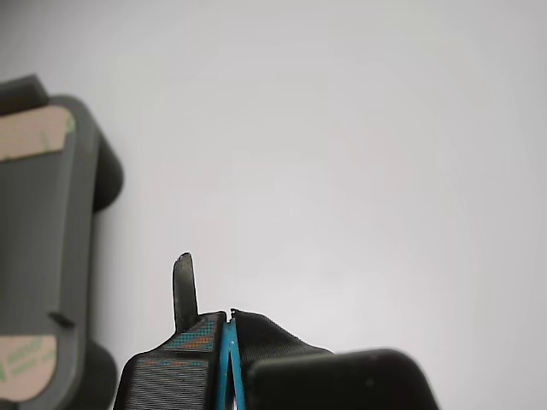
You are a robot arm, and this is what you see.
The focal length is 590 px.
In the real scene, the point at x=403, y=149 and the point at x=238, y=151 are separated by 8.8 cm, point to point.
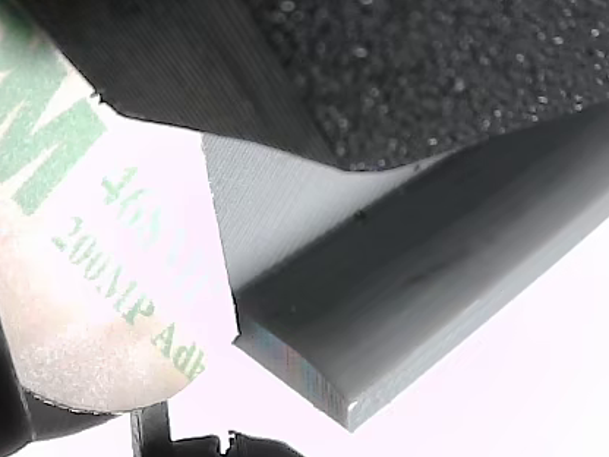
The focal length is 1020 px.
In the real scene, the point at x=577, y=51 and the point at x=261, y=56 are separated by 2.2 cm, point to point.
